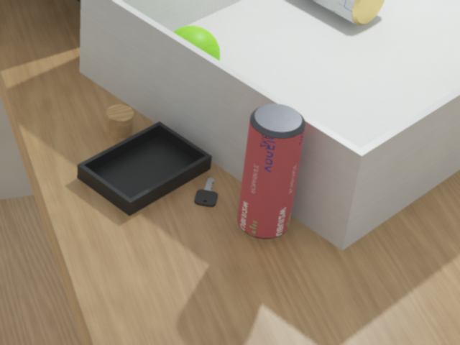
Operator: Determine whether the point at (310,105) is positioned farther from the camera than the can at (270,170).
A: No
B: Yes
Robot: B
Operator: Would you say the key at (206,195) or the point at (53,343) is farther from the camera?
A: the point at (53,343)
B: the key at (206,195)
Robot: A
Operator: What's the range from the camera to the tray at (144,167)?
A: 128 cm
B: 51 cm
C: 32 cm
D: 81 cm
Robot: A
